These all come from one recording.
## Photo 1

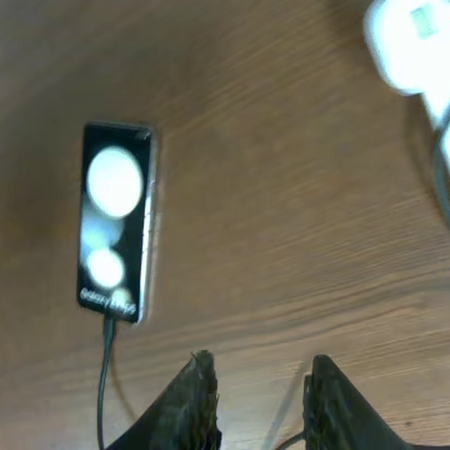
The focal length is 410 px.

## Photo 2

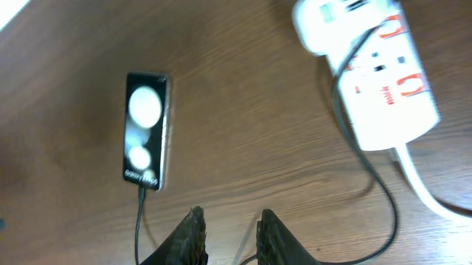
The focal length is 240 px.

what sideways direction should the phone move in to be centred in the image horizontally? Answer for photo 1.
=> right
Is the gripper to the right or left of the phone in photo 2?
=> right
